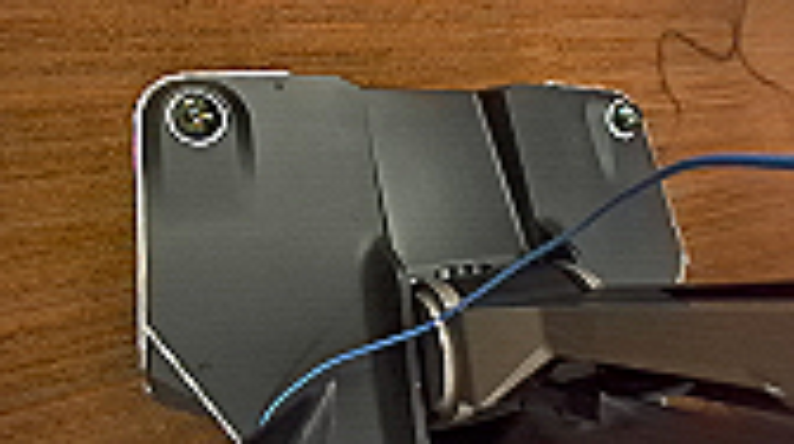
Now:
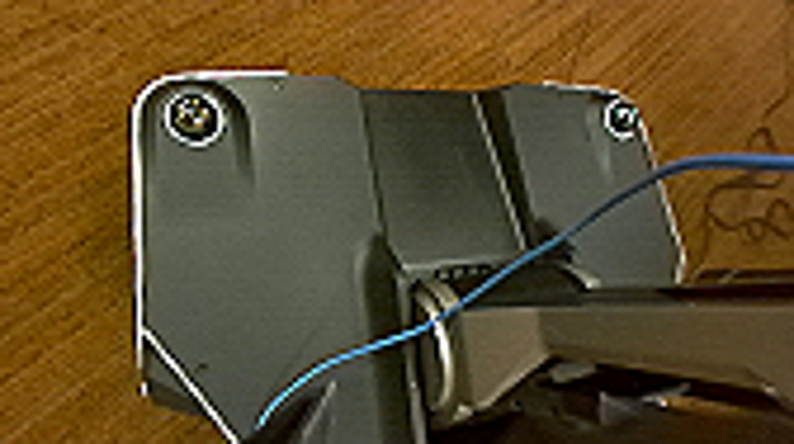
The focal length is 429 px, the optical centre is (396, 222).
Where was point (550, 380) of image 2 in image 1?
[552, 380]
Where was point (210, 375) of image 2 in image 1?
[213, 375]
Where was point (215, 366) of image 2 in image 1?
[217, 366]
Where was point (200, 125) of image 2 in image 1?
[201, 124]
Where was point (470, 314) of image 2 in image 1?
[473, 314]
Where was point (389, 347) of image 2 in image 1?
[390, 347]
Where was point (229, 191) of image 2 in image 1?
[230, 191]
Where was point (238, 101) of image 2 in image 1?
[240, 101]
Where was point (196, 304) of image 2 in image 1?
[198, 304]
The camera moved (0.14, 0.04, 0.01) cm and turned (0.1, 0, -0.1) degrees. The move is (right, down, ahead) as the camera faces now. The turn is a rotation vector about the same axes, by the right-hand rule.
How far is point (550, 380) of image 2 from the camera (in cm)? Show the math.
In image 1: (552, 380)
Lens distortion: small
With the camera's turn undone = (552, 380) rotated by (-0.1, 0, 0.1) degrees = (552, 381)
Parallax in x = 552 - 550 = 2 px, too small to triangulate
Depth by eye ≈ 29.7 cm
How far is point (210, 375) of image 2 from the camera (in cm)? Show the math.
In image 1: (213, 375)
Lens distortion: small
With the camera's turn undone = (213, 375) rotated by (-0.1, 0, 0.1) degrees = (213, 376)
Parallax in x = 213 - 210 = 3 px, too small to triangulate
Depth by eye ≈ 36.0 cm
